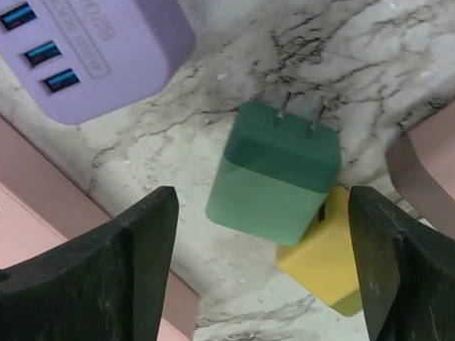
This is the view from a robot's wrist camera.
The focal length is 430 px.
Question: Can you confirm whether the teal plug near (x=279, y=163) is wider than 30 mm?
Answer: Yep

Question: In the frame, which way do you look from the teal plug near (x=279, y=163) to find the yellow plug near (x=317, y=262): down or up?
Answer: down

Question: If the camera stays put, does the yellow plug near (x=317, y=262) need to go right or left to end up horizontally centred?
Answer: left

